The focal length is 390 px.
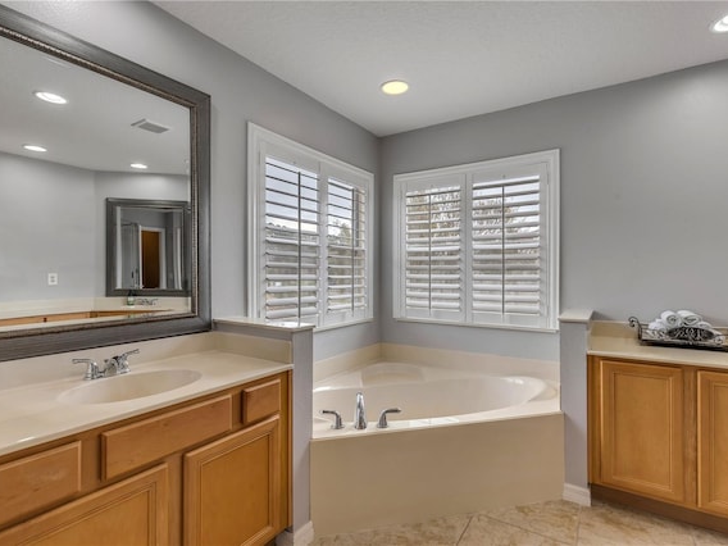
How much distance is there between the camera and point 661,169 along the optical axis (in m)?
2.40

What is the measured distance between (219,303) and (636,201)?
2676 mm

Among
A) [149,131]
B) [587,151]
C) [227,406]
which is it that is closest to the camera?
[227,406]

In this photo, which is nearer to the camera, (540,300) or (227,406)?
(227,406)

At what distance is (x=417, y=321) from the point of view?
3.32m

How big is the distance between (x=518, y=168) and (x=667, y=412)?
5.93 ft

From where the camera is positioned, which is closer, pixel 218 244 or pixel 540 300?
pixel 218 244

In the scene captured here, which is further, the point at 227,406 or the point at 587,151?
the point at 587,151

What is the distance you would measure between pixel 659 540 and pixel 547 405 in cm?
76

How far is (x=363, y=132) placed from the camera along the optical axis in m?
3.32

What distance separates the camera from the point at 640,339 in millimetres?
2363

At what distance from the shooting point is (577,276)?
2.67 metres

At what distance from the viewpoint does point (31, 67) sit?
1.52 m

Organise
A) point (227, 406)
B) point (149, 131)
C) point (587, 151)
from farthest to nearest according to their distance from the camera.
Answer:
1. point (587, 151)
2. point (149, 131)
3. point (227, 406)

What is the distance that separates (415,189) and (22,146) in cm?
253

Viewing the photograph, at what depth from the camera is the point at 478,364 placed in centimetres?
302

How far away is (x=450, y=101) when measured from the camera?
2.79 m

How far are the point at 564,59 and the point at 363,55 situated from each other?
1188 mm

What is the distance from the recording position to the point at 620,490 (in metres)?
2.10

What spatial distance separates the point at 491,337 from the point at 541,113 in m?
1.71

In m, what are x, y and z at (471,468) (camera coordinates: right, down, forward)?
(0.58, 1.05, 2.07)

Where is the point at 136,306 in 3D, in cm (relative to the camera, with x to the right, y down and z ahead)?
(-106, 16, 184)

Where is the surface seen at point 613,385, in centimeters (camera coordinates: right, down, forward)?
(137, 62, 208)
